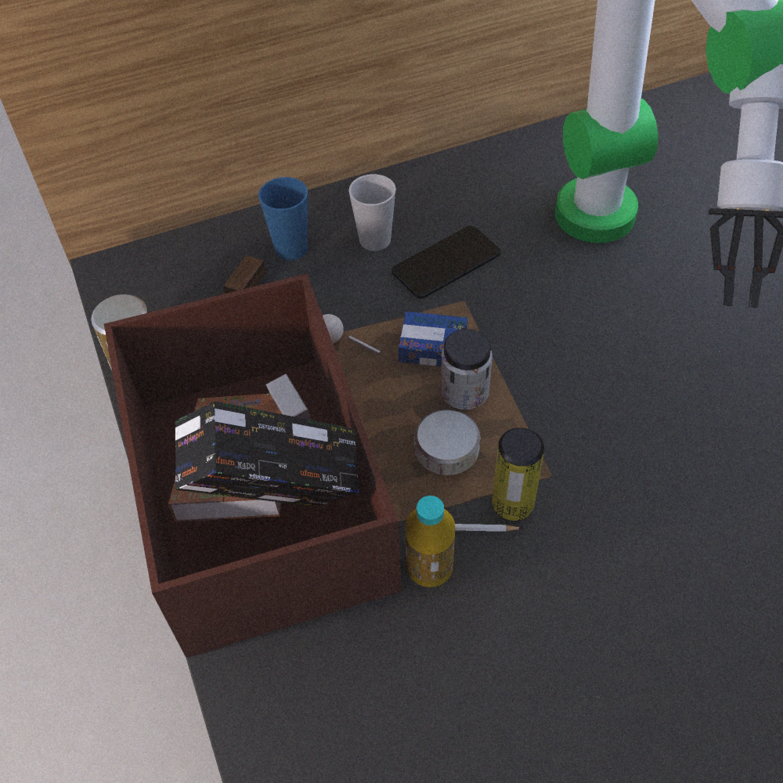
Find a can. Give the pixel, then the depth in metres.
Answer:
[446,442], 1.215 metres

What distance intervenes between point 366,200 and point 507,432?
52.6cm

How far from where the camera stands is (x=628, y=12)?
121.5 centimetres

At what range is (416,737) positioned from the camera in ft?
3.370

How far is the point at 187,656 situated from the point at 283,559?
0.676 feet

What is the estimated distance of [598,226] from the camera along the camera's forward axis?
144.9 centimetres

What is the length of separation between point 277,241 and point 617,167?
1.687 ft

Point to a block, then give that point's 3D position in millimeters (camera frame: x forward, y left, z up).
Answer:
(246, 275), at (1416, 217, 173)

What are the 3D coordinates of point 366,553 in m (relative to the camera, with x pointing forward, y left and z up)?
(1.029, 0.028, -0.175)

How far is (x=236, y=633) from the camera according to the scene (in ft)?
3.542

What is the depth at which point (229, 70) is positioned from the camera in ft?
4.846

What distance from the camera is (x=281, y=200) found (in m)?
1.447

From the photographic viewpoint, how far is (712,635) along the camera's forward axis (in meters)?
1.088

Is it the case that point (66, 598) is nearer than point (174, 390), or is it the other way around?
point (174, 390)

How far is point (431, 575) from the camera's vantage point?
3.641 ft

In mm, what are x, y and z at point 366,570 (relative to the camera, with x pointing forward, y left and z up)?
(1060, 28, -200)

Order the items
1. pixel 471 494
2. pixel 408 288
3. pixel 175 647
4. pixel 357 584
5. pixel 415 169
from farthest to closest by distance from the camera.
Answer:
1. pixel 175 647
2. pixel 415 169
3. pixel 408 288
4. pixel 471 494
5. pixel 357 584

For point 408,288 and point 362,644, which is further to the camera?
point 408,288

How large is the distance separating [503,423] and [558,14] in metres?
0.802
